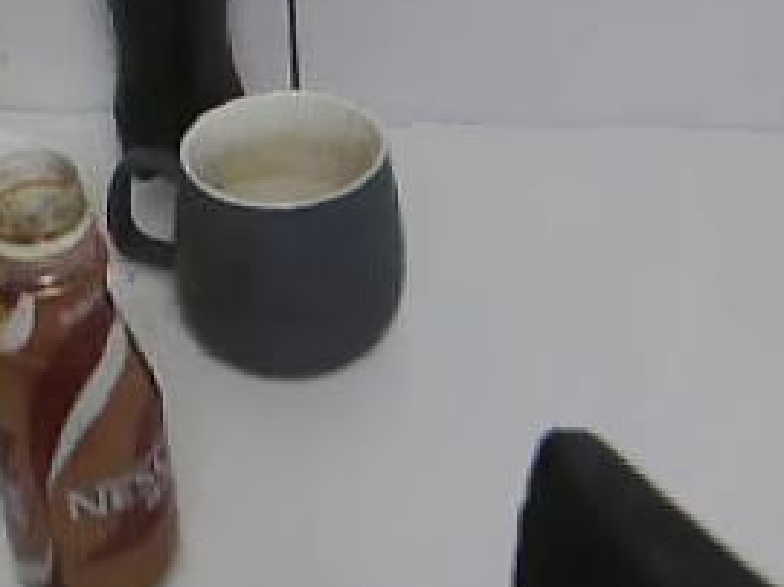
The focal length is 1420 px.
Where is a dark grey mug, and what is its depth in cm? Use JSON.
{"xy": [288, 254], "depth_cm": 50.5}
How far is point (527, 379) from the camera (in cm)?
53.5
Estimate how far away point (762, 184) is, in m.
0.62
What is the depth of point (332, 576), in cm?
47.0
